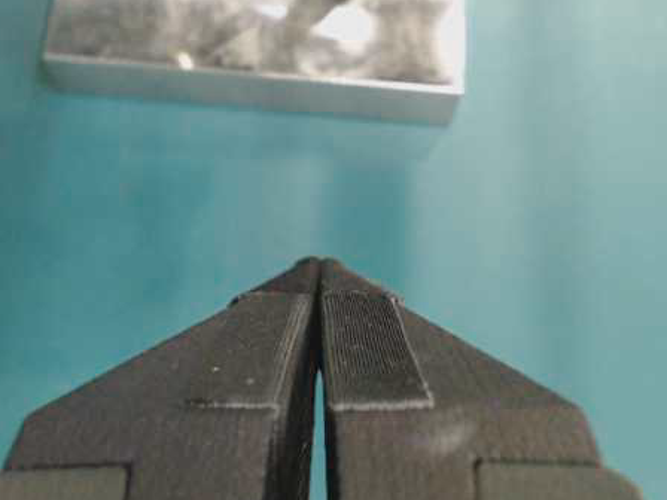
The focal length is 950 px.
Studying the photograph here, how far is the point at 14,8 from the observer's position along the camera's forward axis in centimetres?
36.3

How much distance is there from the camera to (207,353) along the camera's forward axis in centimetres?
10.2

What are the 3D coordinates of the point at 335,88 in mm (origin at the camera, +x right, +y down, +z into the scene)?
(1, -58, 338)

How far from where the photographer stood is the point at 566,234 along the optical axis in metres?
0.340

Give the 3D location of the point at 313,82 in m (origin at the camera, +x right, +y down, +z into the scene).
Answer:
(-0.007, -0.059, 0.336)

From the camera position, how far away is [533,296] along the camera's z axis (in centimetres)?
33.0

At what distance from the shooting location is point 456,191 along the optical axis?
1.128 ft

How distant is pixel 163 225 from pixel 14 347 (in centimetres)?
6.4

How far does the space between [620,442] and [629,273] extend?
61 millimetres

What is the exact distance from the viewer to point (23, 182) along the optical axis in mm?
336

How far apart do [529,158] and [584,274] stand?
48mm

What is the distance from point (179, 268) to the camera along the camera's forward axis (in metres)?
0.327

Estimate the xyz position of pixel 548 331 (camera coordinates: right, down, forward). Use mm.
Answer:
(74, 28, 326)

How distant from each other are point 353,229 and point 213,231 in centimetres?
4.9

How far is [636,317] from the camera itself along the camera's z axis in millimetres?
330

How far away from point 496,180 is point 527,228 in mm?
21

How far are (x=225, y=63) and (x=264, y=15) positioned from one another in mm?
24

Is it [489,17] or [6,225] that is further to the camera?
[489,17]

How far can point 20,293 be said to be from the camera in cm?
32.1
